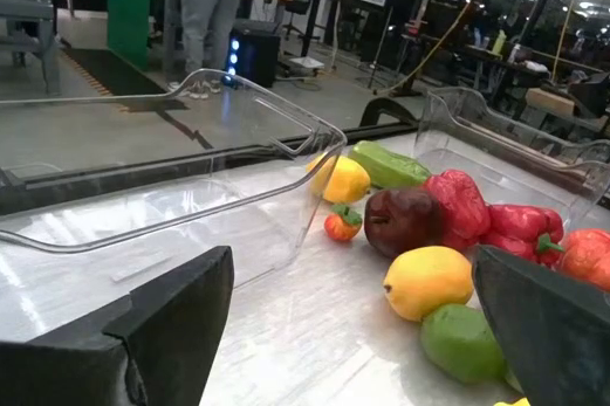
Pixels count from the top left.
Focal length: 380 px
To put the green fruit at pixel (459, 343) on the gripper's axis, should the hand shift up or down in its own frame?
down
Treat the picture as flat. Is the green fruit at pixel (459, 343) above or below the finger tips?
below
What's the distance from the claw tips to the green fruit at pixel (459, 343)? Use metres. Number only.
0.166
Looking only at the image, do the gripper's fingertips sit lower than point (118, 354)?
no
